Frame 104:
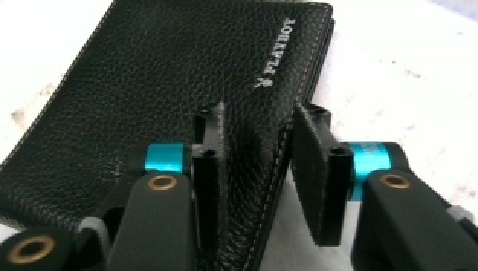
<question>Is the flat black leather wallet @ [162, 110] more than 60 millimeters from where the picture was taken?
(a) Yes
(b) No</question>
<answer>(a) Yes</answer>
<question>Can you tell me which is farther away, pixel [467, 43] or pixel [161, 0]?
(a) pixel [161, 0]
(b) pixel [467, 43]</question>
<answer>(a) pixel [161, 0]</answer>
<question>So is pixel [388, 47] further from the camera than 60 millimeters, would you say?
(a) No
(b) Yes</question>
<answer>(b) Yes</answer>
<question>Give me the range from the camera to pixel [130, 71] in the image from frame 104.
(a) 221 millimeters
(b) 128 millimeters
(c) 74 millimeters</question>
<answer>(b) 128 millimeters</answer>
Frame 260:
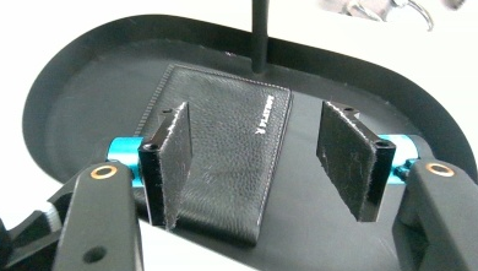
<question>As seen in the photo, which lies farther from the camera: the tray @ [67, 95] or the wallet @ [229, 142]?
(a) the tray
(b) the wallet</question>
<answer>(a) the tray</answer>
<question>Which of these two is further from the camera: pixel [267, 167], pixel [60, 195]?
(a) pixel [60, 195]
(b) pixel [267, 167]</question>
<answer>(b) pixel [267, 167]</answer>
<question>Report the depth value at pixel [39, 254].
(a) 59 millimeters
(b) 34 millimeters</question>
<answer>(a) 59 millimeters</answer>
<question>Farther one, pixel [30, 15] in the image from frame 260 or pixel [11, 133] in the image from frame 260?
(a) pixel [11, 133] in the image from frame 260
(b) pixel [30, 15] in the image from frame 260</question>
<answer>(b) pixel [30, 15] in the image from frame 260</answer>
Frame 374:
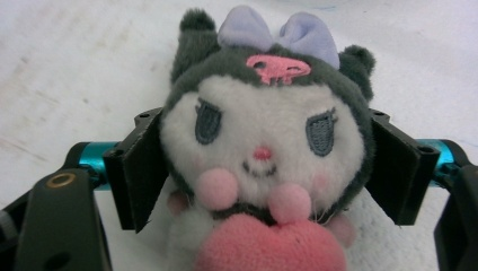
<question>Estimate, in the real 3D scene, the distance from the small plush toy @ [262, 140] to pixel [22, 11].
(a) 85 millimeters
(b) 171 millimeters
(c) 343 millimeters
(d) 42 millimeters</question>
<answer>(b) 171 millimeters</answer>
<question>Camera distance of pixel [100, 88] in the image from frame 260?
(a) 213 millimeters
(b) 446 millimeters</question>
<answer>(a) 213 millimeters</answer>
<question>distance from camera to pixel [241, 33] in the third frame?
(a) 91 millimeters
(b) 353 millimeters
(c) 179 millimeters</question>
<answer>(a) 91 millimeters</answer>
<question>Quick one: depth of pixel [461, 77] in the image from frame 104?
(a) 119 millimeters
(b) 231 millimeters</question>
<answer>(a) 119 millimeters</answer>
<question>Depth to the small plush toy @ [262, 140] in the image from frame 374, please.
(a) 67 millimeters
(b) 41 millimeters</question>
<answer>(a) 67 millimeters</answer>
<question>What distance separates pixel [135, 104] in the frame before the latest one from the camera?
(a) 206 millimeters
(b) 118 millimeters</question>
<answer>(a) 206 millimeters</answer>
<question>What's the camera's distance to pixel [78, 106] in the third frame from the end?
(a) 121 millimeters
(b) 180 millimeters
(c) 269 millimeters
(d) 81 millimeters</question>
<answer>(a) 121 millimeters</answer>
